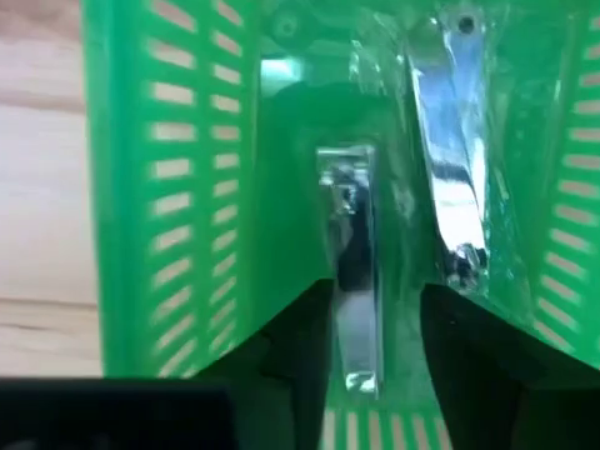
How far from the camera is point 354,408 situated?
5.32 inches

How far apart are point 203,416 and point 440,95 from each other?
98 mm

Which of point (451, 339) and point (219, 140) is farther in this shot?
point (219, 140)

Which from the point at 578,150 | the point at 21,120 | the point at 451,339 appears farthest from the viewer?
the point at 21,120

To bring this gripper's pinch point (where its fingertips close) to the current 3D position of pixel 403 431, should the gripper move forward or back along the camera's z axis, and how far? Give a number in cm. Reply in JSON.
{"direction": "forward", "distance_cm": 2.8}

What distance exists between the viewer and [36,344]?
0.142 meters

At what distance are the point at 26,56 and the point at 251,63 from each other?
0.211 feet

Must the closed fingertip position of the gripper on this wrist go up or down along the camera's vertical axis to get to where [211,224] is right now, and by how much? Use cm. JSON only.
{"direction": "up", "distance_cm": 1.9}

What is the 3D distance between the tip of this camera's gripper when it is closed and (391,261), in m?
0.017

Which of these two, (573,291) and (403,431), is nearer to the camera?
(573,291)

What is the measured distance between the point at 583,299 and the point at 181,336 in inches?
4.05

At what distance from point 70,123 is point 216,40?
0.055m

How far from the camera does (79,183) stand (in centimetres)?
12.8

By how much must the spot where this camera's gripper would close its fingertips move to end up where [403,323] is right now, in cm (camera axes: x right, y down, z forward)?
(1.2, 1.2, 1.9)

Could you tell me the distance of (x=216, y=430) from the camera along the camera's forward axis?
0.121 feet

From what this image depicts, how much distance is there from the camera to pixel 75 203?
0.426ft

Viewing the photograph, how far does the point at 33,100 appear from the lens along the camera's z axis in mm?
124

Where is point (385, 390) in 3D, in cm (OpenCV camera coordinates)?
(2.9, 5.5, 13.2)

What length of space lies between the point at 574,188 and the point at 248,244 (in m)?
0.094

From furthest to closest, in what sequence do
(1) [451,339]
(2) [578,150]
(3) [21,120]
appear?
1. (3) [21,120]
2. (2) [578,150]
3. (1) [451,339]

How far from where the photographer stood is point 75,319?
138 millimetres

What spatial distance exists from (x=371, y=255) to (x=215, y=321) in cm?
4.7

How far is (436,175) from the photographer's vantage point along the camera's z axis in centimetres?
10.8

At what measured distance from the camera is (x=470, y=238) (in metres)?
0.110

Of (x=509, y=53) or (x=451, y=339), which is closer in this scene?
(x=451, y=339)

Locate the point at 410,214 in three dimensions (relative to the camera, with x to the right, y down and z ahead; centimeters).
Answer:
(3.3, -0.3, 11.6)

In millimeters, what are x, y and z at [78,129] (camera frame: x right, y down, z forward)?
(-64, -28, 125)
